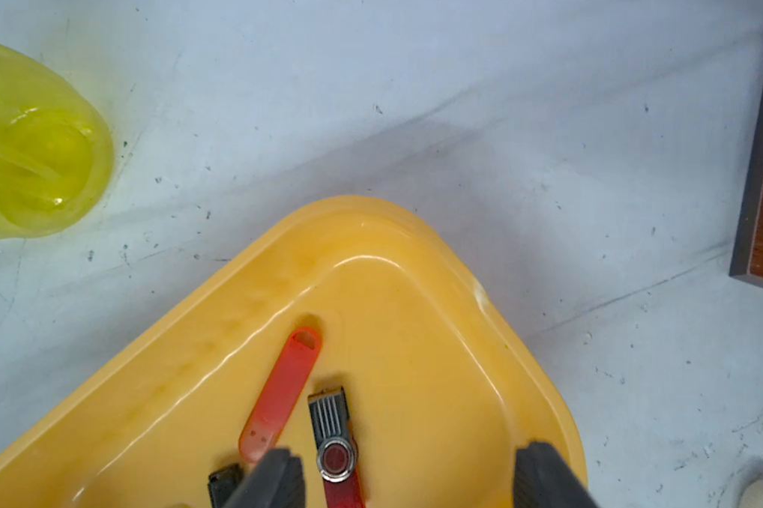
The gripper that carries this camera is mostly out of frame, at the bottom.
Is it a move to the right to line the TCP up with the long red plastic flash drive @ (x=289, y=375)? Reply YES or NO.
NO
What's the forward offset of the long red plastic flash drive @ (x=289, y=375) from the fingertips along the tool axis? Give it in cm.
12.3 centimeters
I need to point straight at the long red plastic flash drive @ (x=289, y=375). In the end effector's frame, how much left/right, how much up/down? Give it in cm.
5.9 centimeters to the left, then 10.3 centimeters down
